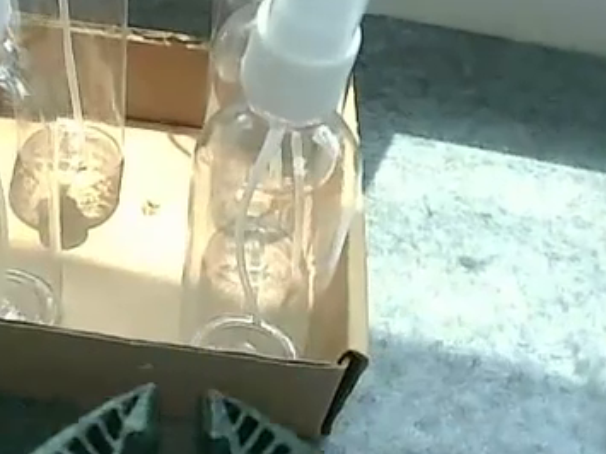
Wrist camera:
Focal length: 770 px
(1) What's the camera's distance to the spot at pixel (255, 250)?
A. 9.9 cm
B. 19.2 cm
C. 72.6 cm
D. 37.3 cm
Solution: B
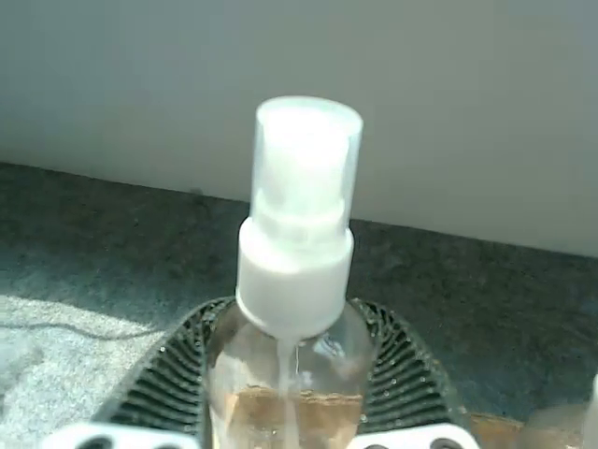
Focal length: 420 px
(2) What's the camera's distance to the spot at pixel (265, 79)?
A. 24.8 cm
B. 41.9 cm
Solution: A
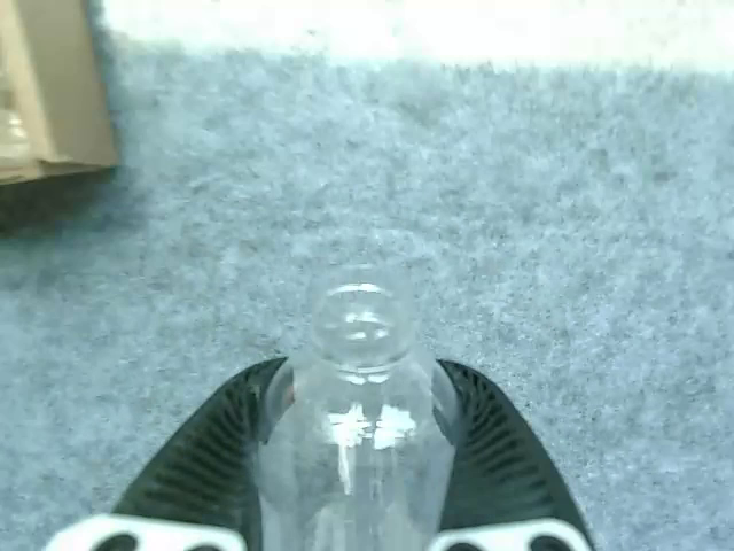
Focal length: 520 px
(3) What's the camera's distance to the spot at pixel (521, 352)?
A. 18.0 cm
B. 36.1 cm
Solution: A
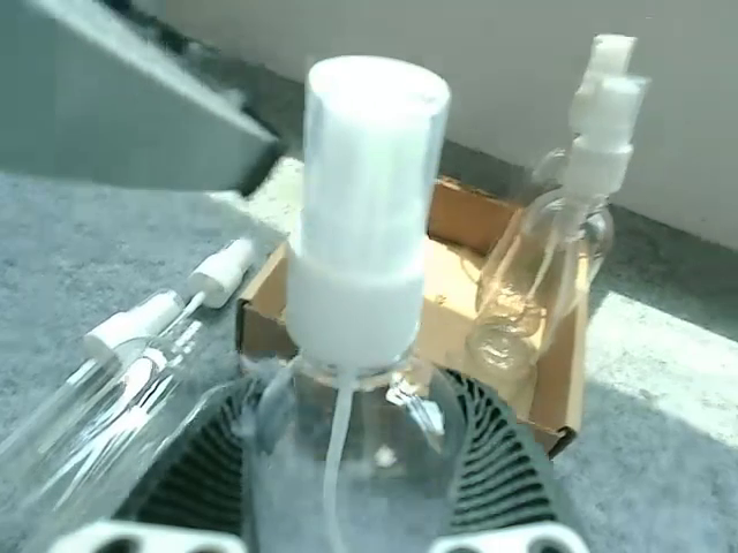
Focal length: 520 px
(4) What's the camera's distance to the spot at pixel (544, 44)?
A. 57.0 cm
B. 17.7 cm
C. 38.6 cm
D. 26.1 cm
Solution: C
